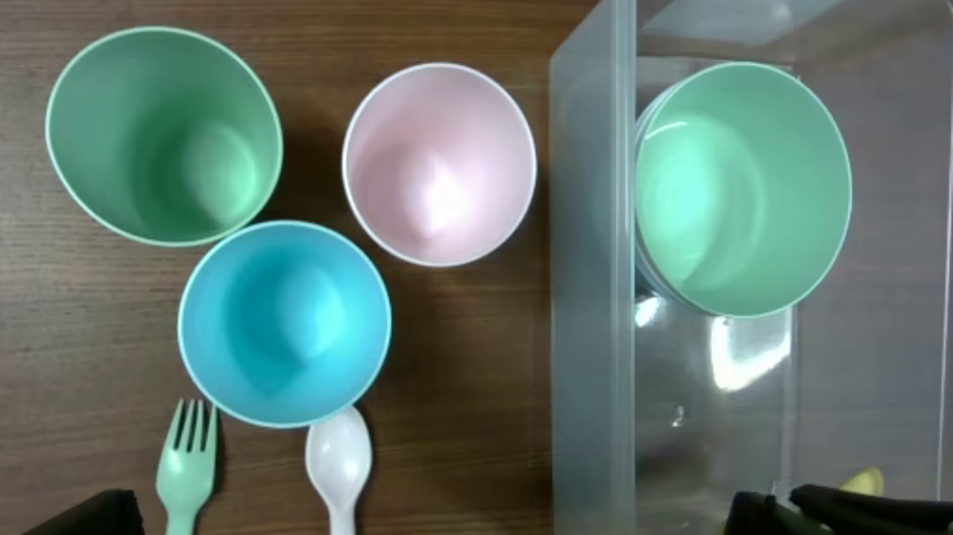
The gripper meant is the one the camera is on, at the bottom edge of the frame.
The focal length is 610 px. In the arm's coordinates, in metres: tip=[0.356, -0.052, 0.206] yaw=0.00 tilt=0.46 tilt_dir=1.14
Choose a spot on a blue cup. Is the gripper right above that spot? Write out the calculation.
Blue cup: at (287, 313)
Spot straight below the gripper: (358, 380)
Offset right in the image: about -0.028 m
Offset up in the image: about 0.021 m
Image right, in the arm's axes = (cos(yaw), sin(yaw)) = (cos(0.00), sin(0.00)) = (1.000, 0.000)
Image up, in the arm's axes = (-sin(yaw), cos(yaw)) = (0.000, 1.000)
Move = offset right * image right + offset up * image up = -0.028 * (1.000, 0.000) + 0.021 * (0.000, 1.000) = (-0.028, 0.021) m
New position = tip + move = (0.356, -0.052) + (-0.028, 0.021) = (0.328, -0.031) m
Length of the move = sqrt((-0.028)^2 + 0.021^2) = 0.035 m
Lined up (within 0.02 m)? 0.035 >= 0.02, so no
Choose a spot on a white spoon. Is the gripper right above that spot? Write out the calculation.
White spoon: at (336, 444)
Spot straight below the gripper: (358, 380)
Offset right in the image: about -0.004 m
Offset up in the image: about -0.045 m
Image right, in the arm's axes = (cos(yaw), sin(yaw)) = (cos(0.00), sin(0.00)) = (1.000, 0.000)
Image up, in the arm's axes = (-sin(yaw), cos(yaw)) = (0.000, 1.000)
Move = offset right * image right + offset up * image up = -0.004 * (1.000, 0.000) + (-0.045) * (0.000, 1.000) = (-0.004, -0.045) m
New position = tip + move = (0.356, -0.052) + (-0.004, -0.045) = (0.352, -0.097) m
Length of the move = sqrt((-0.004)^2 + (-0.045)^2) = 0.045 m
Lined up (within 0.02 m)? 0.045 >= 0.02, so no
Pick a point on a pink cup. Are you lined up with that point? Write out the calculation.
Pink cup: at (440, 161)
Spot straight below the gripper: (358, 380)
Offset right in the image: about 0.048 m
Offset up in the image: about 0.099 m
Image right, in the arm's axes = (cos(yaw), sin(yaw)) = (cos(0.00), sin(0.00)) = (1.000, 0.000)
Image up, in the arm's axes = (-sin(yaw), cos(yaw)) = (0.000, 1.000)
Move = offset right * image right + offset up * image up = 0.048 * (1.000, 0.000) + 0.099 * (0.000, 1.000) = (0.048, 0.099) m
New position = tip + move = (0.356, -0.052) + (0.048, 0.099) = (0.404, 0.047) m
Length of the move = sqrt(0.048^2 + 0.099^2) = 0.110 m
Lined up (within 0.02 m)? 0.110 >= 0.02, so no
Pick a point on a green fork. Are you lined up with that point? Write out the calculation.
Green fork: at (191, 444)
Spot straight below the gripper: (358, 380)
Offset right in the image: about -0.073 m
Offset up in the image: about -0.042 m
Image right, in the arm's axes = (cos(yaw), sin(yaw)) = (cos(0.00), sin(0.00)) = (1.000, 0.000)
Image up, in the arm's axes = (-sin(yaw), cos(yaw)) = (0.000, 1.000)
Move = offset right * image right + offset up * image up = -0.073 * (1.000, 0.000) + (-0.042) * (0.000, 1.000) = (-0.073, -0.042) m
New position = tip + move = (0.356, -0.052) + (-0.073, -0.042) = (0.283, -0.094) m
Length of the move = sqrt((-0.073)^2 + (-0.042)^2) = 0.084 m
Lined up (within 0.02 m)? 0.084 >= 0.02, so no
